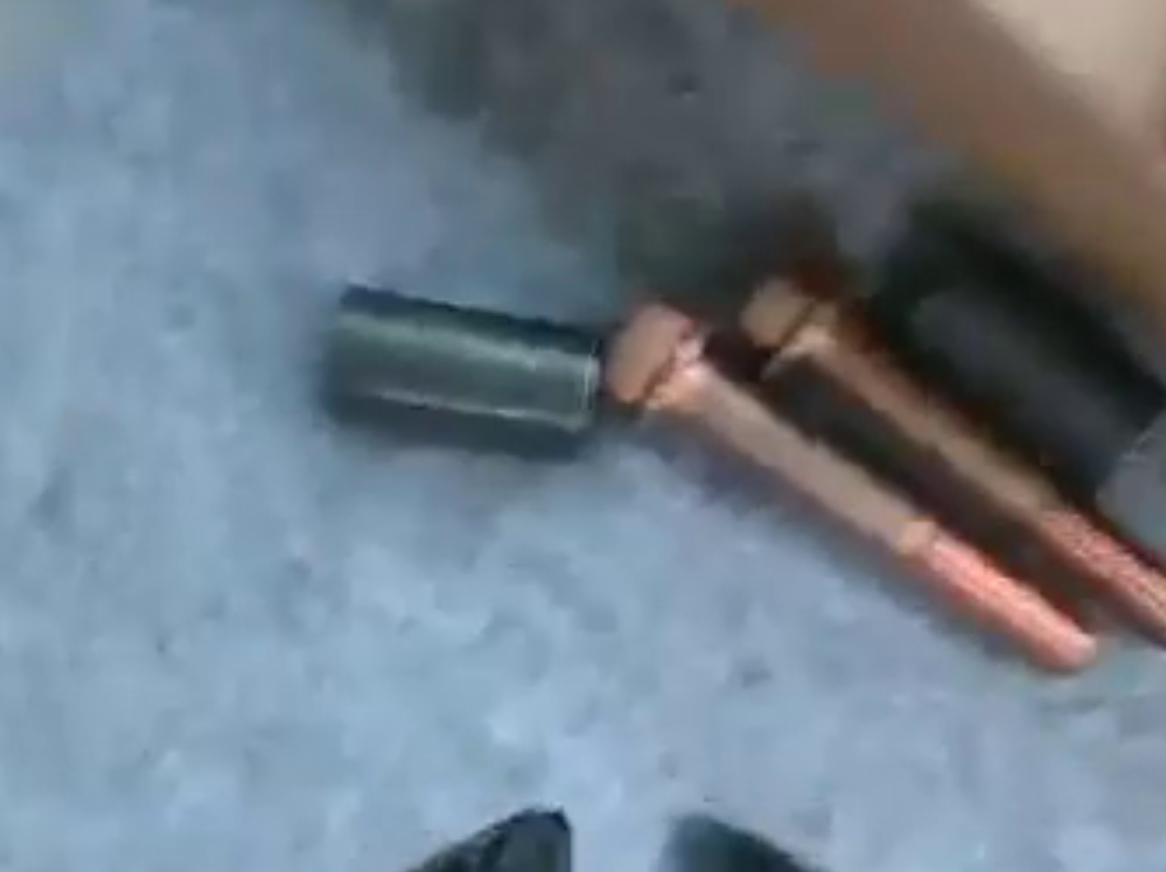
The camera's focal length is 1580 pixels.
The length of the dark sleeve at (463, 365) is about 0.038 m.
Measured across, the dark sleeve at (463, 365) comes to 0.015 m.
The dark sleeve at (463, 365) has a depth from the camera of 0.210 m.
